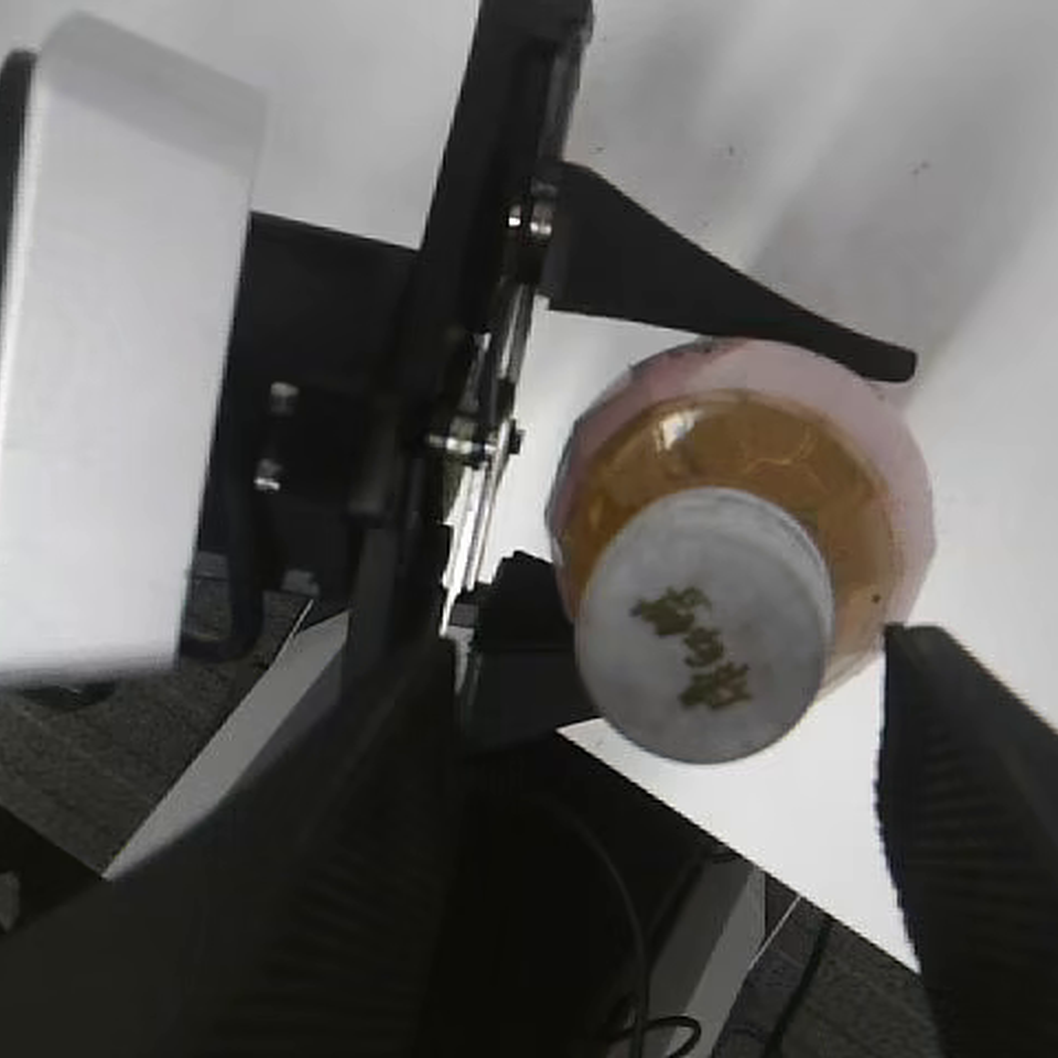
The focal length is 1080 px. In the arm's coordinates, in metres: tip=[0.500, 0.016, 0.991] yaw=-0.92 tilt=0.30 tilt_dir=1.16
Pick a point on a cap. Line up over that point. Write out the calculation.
Cap: at (699, 624)
Spot straight below the gripper: (672, 713)
Gap right in the image ≈ 0.004 m
Gap up in the image ≈ 0.010 m
Image right, in the arm's axes = (cos(yaw), sin(yaw)) = (cos(-0.92), sin(-0.92)) = (0.606, -0.796)
Image up, in the arm's axes = (-sin(yaw), cos(yaw)) = (0.796, 0.606)
Move = gap right × image right + gap up × image up = 0.004 × (0.606, -0.796) + 0.010 × (0.796, 0.606) = (0.010, 0.003) m
New position = tip + move = (0.500, 0.016) + (0.010, 0.003) = (0.510, 0.019) m
Distance to move = √(0.010² + 0.003²) = 0.010 m
Lined up before the move (within 0.02 m)? 0.010 < 0.02, so yes
